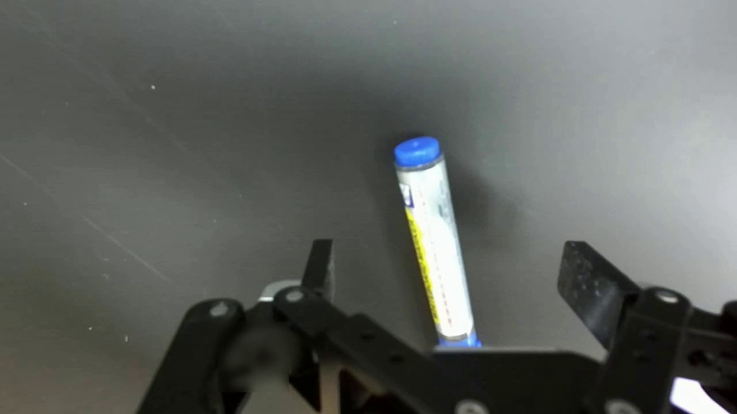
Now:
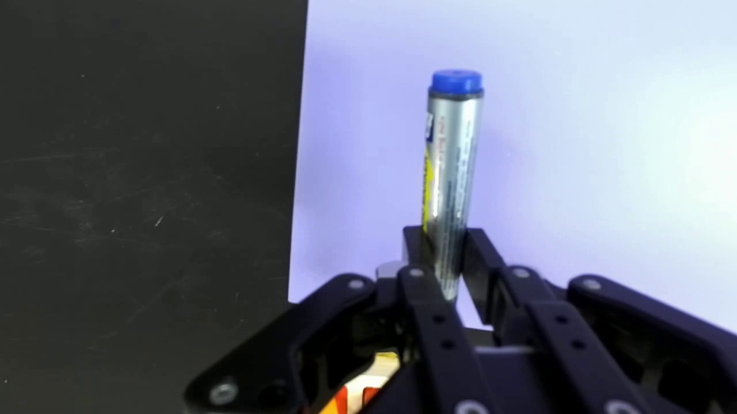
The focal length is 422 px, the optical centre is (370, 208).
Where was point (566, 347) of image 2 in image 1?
on the gripper
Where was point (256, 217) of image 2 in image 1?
out of view
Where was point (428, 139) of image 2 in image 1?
moved
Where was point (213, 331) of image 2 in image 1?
out of view
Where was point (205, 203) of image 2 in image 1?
out of view
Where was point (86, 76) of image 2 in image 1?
out of view
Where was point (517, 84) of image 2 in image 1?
out of view
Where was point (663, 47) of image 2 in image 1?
out of view
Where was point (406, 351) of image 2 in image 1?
on the gripper
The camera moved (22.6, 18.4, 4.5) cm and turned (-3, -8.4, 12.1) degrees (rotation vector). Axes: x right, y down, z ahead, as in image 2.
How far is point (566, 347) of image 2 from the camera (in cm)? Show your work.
In image 1: it moves with the camera, so can't triangulate
Depth ≈ 8.8 cm
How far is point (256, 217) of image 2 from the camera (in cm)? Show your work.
In image 1: out of view, so can't triangulate
Depth ≈ 24.4 cm
